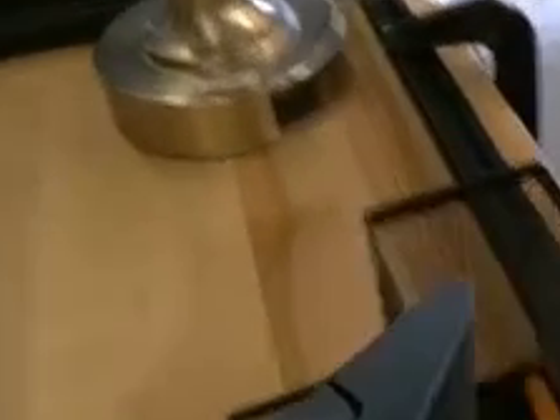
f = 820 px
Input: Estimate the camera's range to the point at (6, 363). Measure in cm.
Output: 34.4 cm
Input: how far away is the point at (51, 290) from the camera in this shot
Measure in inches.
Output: 14.6 in
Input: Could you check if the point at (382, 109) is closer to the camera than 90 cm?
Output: yes
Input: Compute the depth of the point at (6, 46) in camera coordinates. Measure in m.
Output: 0.516 m
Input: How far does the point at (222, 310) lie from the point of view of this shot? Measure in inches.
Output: 13.5 in
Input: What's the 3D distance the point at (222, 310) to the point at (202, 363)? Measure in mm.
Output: 25 mm
